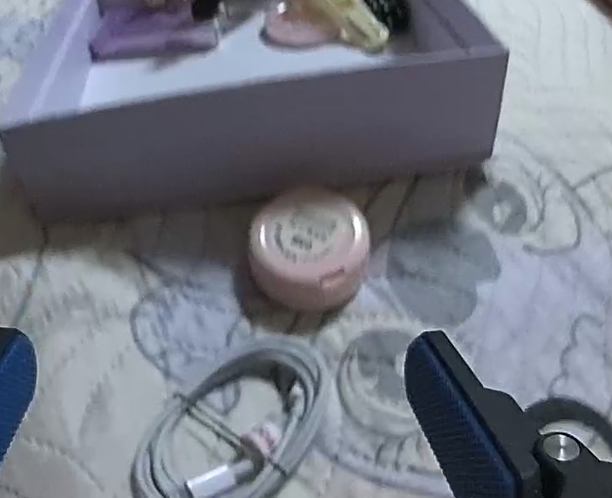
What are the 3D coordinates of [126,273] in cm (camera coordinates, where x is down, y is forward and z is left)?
(1.1, 21.6, 7.4)

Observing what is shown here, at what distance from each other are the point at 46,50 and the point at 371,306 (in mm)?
216

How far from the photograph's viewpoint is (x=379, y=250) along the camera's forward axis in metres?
0.23

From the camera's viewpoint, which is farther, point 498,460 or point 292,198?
point 292,198

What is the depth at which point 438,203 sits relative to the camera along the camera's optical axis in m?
0.24

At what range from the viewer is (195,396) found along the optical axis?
0.18 meters

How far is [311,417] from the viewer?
0.18 meters

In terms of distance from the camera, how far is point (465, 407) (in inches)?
3.56

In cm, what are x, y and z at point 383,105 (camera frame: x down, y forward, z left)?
(-5.8, 21.4, -3.3)

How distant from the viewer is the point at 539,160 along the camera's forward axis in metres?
0.26

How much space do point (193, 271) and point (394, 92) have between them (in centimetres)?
11.1

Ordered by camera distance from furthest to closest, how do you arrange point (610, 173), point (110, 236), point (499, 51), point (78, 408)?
point (610, 173) → point (110, 236) → point (499, 51) → point (78, 408)

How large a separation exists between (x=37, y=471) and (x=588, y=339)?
217 millimetres

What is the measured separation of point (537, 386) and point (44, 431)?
0.18m

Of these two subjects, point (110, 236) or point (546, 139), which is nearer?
point (110, 236)

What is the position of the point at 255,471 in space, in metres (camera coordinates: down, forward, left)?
(0.073, 0.165, 0.015)

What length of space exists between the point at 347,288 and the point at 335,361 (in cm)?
2.9

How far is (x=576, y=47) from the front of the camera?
0.32 metres

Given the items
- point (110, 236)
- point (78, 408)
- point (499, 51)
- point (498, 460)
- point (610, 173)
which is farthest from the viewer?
point (610, 173)

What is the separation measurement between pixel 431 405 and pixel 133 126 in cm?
15.8

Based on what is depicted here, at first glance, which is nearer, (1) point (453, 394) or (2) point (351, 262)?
(1) point (453, 394)

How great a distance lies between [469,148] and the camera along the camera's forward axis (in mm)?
240

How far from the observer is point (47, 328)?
194 millimetres
